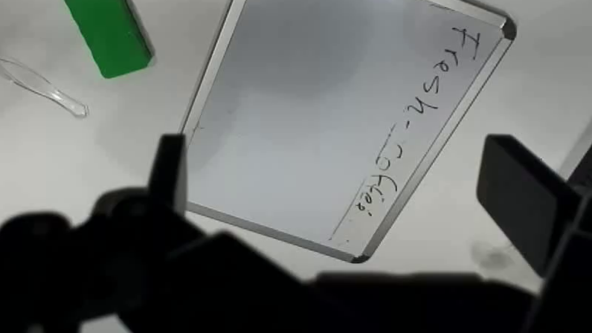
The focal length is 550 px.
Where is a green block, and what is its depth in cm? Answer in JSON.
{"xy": [97, 3], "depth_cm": 55.0}
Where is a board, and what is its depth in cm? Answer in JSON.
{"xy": [355, 56], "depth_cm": 57.4}
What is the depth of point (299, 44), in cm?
57.1
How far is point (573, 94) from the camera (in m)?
0.581
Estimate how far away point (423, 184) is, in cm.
64.6
